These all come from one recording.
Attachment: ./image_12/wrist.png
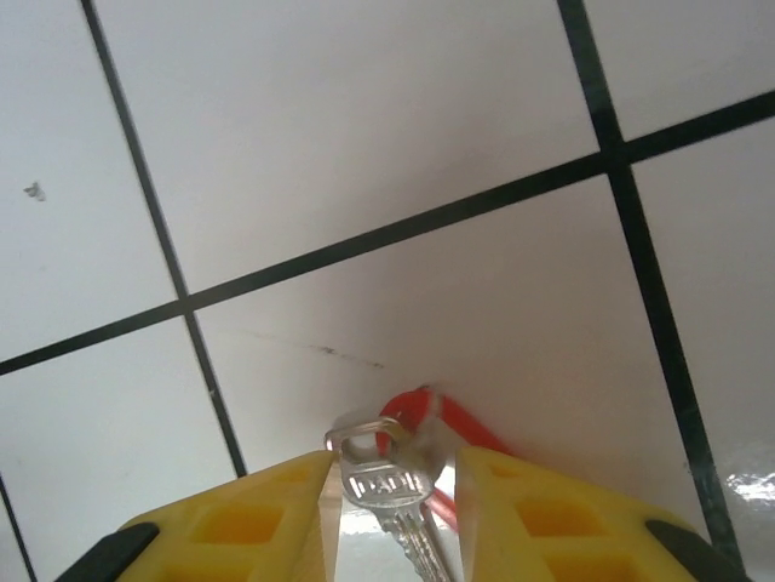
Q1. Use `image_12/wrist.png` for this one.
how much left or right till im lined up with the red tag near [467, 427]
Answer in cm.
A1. right: 1.4 cm

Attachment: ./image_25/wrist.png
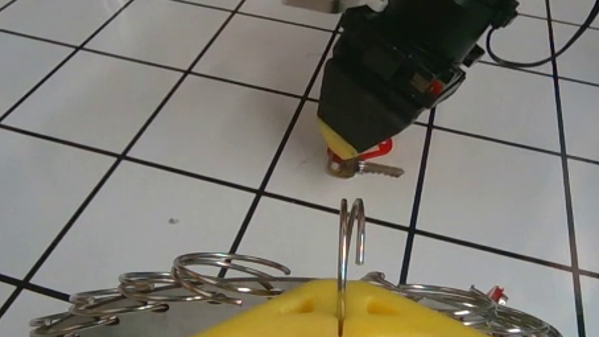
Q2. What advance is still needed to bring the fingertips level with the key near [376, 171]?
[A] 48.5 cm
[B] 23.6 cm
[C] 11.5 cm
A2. [B]

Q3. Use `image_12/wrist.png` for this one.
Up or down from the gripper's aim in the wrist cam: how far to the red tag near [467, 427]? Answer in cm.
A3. up: 0.5 cm

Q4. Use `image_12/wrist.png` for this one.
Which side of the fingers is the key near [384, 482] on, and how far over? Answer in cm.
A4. left: 0.3 cm

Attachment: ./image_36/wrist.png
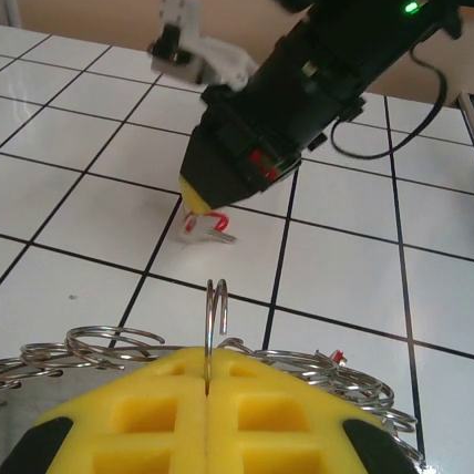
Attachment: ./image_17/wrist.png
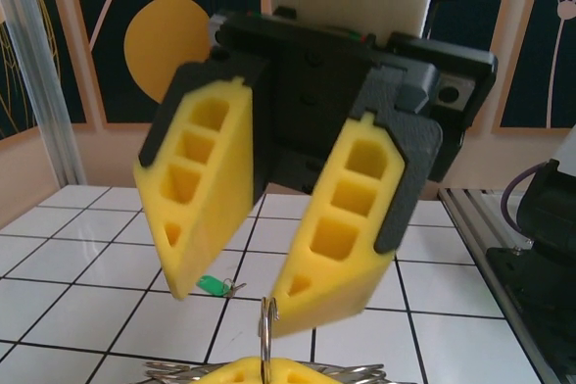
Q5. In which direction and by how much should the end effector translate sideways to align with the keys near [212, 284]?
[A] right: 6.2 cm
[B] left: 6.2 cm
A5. [B]

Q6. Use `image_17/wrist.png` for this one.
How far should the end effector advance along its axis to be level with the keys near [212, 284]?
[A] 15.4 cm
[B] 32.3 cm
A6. [B]

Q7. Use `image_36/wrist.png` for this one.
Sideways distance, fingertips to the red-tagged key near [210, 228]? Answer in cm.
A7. right: 0.5 cm

